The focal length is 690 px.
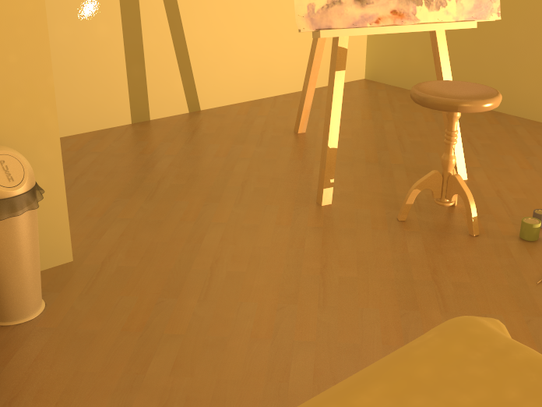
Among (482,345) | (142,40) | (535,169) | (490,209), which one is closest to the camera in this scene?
(482,345)

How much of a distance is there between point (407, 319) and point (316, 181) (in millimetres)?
1204

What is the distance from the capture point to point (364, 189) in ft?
10.4

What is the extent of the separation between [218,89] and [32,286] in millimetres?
2510

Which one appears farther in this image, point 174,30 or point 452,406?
point 174,30

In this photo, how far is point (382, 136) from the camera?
390 centimetres

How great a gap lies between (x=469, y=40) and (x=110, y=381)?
346 cm

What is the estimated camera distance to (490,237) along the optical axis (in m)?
2.70

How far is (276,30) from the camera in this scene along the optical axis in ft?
15.0

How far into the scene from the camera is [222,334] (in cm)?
208

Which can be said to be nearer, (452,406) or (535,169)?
(452,406)

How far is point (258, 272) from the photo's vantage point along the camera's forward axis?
243 centimetres

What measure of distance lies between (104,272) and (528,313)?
142 cm

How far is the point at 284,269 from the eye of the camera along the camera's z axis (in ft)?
8.05

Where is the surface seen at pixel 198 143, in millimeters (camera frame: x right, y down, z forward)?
(-395, -329, 3764)

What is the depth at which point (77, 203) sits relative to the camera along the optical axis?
2.99m

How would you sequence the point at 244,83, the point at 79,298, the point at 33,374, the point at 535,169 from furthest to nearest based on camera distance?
the point at 244,83
the point at 535,169
the point at 79,298
the point at 33,374

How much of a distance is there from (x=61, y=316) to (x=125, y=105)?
208 centimetres

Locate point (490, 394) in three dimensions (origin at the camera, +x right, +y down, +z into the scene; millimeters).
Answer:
(372, 323, 1164)

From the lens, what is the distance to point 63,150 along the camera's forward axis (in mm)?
3638

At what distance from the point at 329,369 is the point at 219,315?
0.42 meters

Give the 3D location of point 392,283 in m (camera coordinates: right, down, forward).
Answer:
(0.42, 0.27, 2.36)

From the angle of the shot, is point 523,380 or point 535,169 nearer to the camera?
point 523,380
